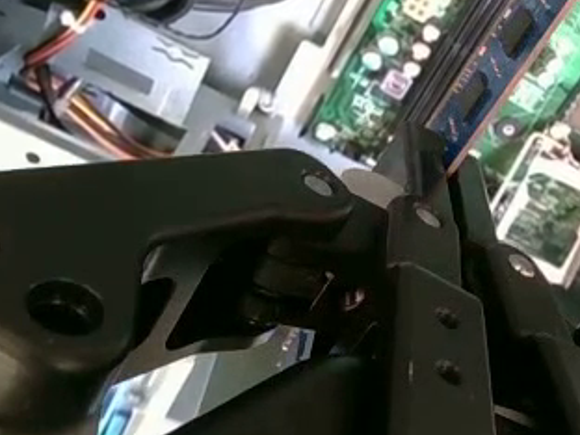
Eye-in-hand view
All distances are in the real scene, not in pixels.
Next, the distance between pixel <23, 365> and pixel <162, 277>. Around 27 mm, point to point.
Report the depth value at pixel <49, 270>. 75 mm or so.
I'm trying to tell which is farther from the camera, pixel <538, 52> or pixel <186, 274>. Pixel <538, 52>, I'd say.
